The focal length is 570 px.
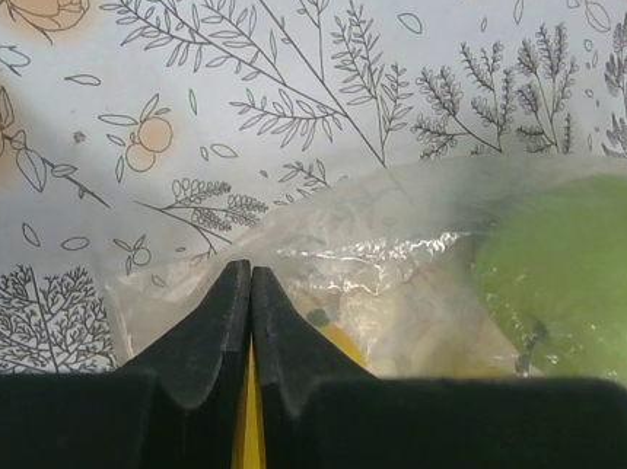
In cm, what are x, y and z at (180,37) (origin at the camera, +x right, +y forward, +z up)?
(-3.6, 14.8, 5.3)

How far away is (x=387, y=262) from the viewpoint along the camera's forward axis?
220mm

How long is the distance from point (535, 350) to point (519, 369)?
0.02m

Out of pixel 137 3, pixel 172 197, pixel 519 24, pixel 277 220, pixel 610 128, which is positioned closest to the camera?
pixel 137 3

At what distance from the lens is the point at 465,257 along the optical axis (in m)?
0.23

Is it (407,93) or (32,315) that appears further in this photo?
(407,93)

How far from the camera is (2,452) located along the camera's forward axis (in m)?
0.03

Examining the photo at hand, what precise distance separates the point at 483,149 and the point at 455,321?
0.07 m

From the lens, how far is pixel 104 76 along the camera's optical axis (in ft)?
0.46

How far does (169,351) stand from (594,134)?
0.24 meters

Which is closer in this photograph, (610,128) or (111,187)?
(111,187)

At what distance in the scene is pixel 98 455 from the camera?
0.100 ft

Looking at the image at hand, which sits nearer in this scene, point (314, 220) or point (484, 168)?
point (314, 220)

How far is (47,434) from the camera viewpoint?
1.21 inches

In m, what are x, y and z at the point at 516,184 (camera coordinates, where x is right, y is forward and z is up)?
(0.076, 0.223, 0.019)

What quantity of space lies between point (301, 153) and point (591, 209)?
0.10 metres

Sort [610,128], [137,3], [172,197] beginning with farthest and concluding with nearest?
[610,128] → [172,197] → [137,3]

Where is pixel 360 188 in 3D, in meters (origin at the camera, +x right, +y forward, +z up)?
(0.016, 0.202, 0.016)

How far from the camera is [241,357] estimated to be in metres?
0.09

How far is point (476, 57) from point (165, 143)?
0.12 metres

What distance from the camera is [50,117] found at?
13.7 centimetres

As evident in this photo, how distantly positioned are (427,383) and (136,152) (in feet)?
0.44

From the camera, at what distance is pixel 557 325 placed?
204 mm
